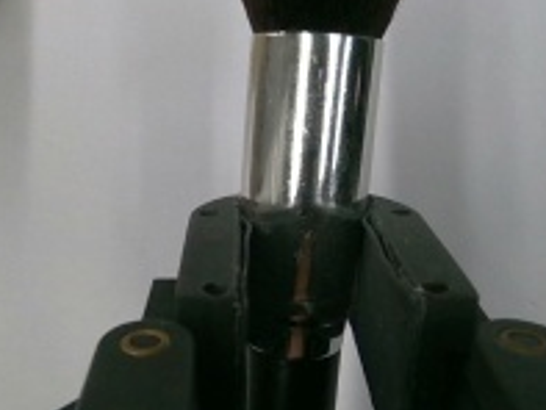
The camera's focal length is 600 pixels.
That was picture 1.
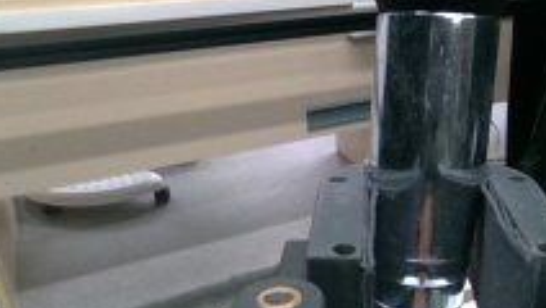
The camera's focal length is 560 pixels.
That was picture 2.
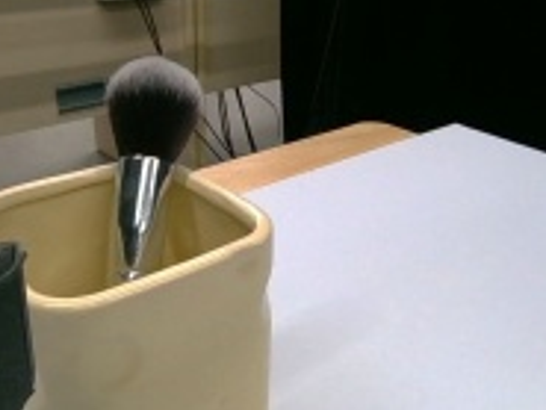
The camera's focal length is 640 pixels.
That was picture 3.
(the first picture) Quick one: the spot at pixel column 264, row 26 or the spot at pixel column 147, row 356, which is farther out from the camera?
My answer is the spot at pixel column 264, row 26.
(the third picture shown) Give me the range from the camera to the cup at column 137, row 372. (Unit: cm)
It's 17.5 cm away.
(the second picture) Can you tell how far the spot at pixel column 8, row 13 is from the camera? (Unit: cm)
The depth is 118.9 cm.
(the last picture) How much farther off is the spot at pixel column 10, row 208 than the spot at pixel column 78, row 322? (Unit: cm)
By about 5.5 cm.
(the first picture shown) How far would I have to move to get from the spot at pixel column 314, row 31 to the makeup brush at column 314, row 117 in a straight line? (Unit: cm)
~1.2 cm
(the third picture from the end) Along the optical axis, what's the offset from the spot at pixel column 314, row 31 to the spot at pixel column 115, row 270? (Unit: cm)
It's 10.9 cm deeper.
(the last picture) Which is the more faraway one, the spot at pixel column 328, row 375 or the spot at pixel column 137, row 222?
The more distant is the spot at pixel column 328, row 375.
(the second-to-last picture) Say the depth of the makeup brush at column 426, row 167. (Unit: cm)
8.9 cm.
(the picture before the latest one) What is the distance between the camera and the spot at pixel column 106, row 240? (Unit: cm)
Depth: 177.0 cm.
